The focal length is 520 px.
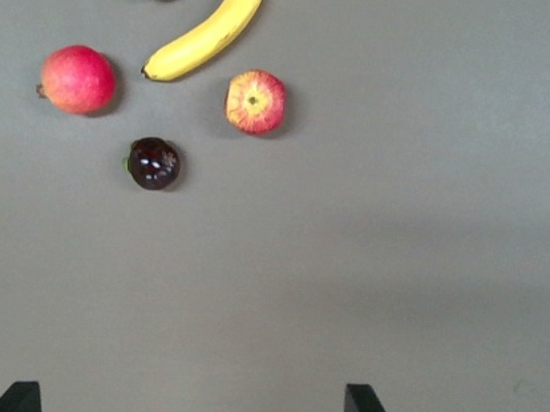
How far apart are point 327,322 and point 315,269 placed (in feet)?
0.225

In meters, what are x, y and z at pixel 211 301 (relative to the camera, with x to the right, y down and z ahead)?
(-0.079, 0.118, 0.634)

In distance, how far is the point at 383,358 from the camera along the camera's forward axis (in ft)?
2.130

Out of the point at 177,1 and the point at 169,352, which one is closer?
the point at 177,1

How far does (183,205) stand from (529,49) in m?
0.436

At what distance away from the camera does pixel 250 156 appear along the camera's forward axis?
24.28 inches

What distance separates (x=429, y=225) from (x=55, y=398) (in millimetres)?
522

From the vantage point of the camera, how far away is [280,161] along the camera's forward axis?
61.9 centimetres

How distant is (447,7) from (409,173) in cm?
19.2

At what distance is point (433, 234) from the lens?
0.634 m

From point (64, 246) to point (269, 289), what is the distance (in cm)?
26.0

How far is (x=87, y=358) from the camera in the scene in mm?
636

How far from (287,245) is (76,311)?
11.01 inches

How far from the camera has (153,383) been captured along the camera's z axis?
643 mm

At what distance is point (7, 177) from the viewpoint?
60.8 centimetres

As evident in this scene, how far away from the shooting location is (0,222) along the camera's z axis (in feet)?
2.012

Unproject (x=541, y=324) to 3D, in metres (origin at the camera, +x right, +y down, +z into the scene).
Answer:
(0.321, 0.145, 0.651)

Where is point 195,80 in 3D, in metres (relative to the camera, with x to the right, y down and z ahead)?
(-0.094, -0.148, 0.605)

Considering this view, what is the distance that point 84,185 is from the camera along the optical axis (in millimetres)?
613

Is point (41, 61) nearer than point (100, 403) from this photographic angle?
Yes
